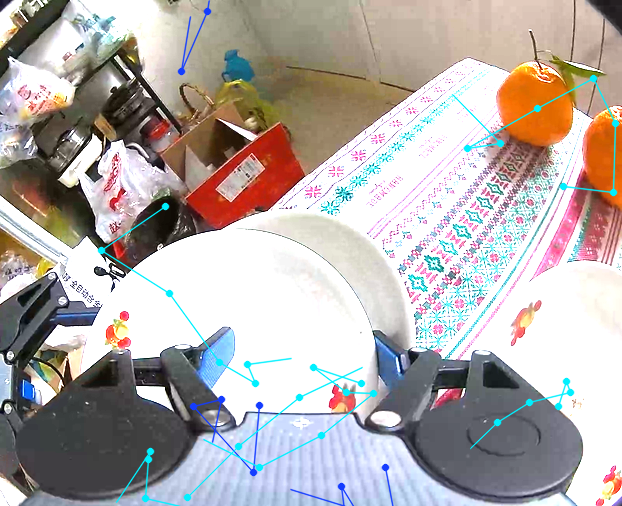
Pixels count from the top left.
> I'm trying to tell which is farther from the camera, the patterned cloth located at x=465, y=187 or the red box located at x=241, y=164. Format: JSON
{"answer": "red box"}
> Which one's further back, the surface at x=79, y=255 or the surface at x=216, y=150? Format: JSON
{"answer": "surface at x=216, y=150"}
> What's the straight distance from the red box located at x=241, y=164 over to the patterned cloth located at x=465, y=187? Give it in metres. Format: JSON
{"answer_m": 0.584}
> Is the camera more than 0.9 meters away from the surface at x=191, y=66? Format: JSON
{"answer": true}
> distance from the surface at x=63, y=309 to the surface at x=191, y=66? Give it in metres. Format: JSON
{"answer_m": 1.559}
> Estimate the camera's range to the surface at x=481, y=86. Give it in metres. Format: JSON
{"answer_m": 0.237}
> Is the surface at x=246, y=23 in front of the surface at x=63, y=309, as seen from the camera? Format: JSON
{"answer": false}
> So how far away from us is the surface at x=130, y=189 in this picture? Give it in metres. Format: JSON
{"answer_m": 0.908}
